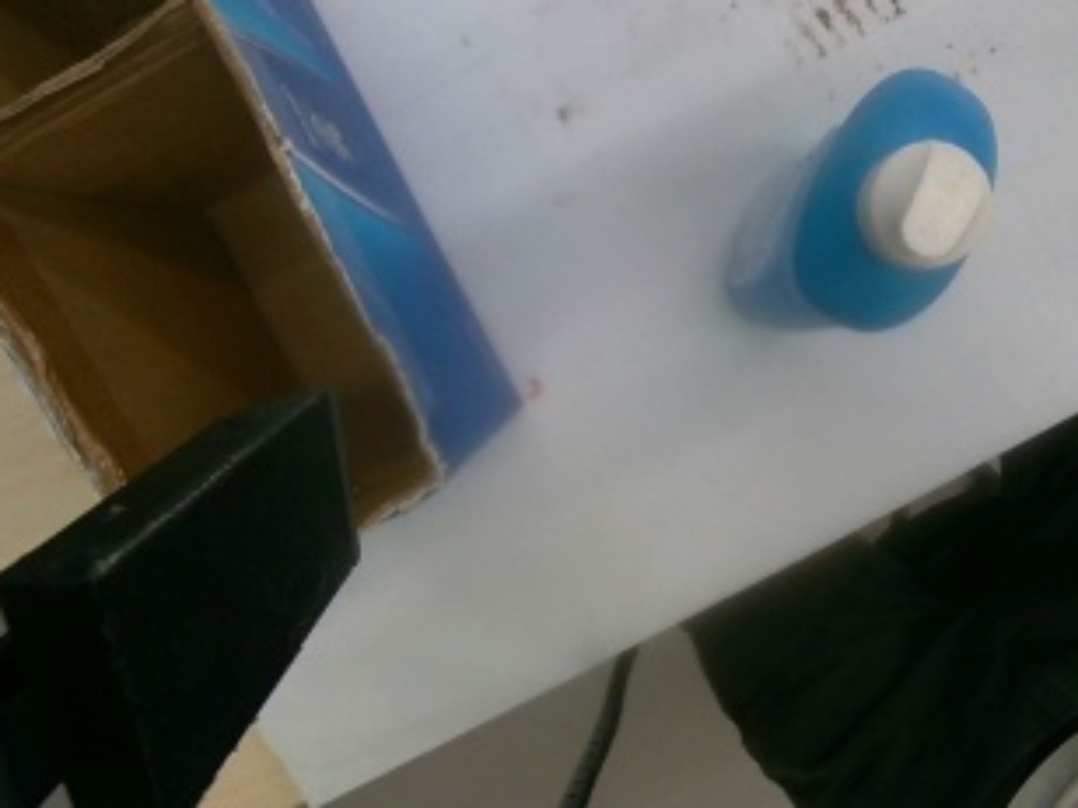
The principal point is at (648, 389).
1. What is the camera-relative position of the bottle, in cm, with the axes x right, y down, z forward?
(5.8, -4.4, 20.4)
